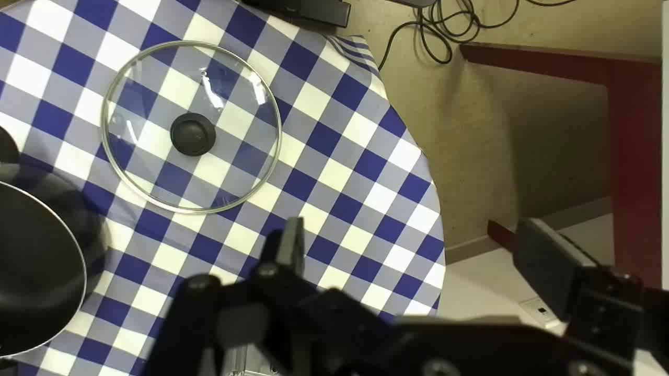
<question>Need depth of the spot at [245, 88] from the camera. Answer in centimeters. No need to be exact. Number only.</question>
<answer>55</answer>
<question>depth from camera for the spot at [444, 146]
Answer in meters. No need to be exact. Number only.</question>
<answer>1.36</answer>
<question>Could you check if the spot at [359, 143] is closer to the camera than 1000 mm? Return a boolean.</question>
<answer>true</answer>
